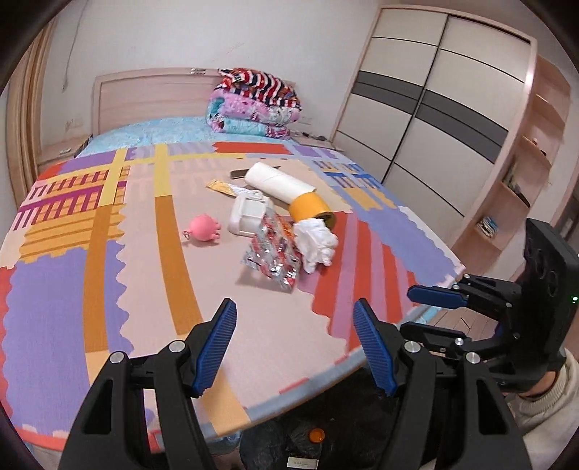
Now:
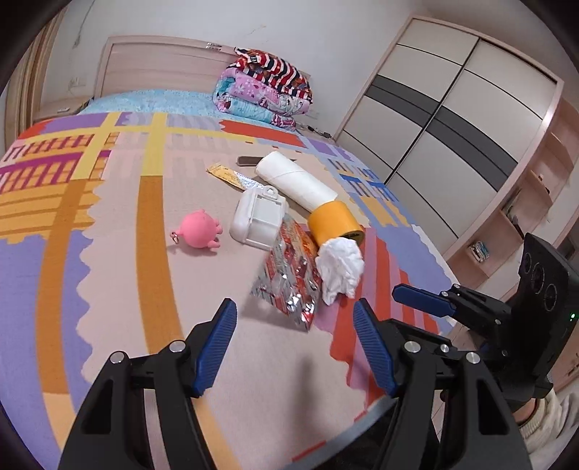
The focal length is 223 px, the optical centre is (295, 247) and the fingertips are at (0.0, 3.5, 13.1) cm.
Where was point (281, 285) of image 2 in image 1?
[264, 257]
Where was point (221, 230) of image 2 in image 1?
[220, 226]
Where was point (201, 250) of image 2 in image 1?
[207, 242]
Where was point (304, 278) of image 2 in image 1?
[285, 253]
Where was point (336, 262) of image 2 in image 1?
[307, 236]
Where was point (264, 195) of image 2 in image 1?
[251, 197]
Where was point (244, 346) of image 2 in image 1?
[242, 309]
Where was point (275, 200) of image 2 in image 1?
[260, 199]
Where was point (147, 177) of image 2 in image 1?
[159, 197]
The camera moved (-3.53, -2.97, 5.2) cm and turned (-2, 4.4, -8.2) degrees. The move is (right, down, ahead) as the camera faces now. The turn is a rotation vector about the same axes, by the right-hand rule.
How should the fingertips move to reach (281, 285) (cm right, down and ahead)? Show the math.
Match in image 1: (264, 257)
Lens distortion: small
With the camera's turn undone = (264, 257) rotated by (2, -4.4, 8.2) degrees = (246, 243)
Shift in y = 243 - 285 = -42 px
Pixels from centre = 243 - 247 = -4 px
Depth = (focal length · move down - pixels from centre · move ahead) / shift = (223 · (-2.97) - (-4) · 5.2) / (-42) = (-662.31 - (-20.8)) / (-42) = -641.51 / (-42) = 15.3 cm
Right of the camera = (x - centre x) · depth / focal length = (281 - 295) · 15.3 / 223 = -1.0 cm
Down from the camera = (y - centre y) · depth / focal length = (285 - 247) · 15.3 / 223 = 2.6 cm
Offset = (right, down, depth) - fingertips = (-1.0, 2.6, 15.3) - (0.0, 3.5, 13.1) = (-1.0, -0.9, 2.2) cm
Would the fingertips close on that exact spot? no
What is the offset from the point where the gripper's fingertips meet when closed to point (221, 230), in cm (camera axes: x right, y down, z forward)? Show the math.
Match in image 1: (220, 226)
Lens distortion: small
With the camera's turn undone = (220, 226) rotated by (2, -4.4, 8.2) degrees = (205, 205)
Shift in y = 205 - 230 = -25 px
Pixels from centre = 205 - 247 = -42 px
Depth = (focal length · move down - pixels from centre · move ahead) / shift = (223 · (-2.97) - (-42) · 5.2) / (-25) = (-662.31 - (-218.4)) / (-25) = -443.91 / (-25) = 17.8 cm
Right of the camera ≈ -6.2 cm
Down from the camera ≈ -1.4 cm
Offset = (right, down, depth) - fingertips = (-6.2, -1.4, 17.8) - (0.0, 3.5, 13.1) = (-6.2, -4.9, 4.7) cm
Would the fingertips close on that exact spot? no
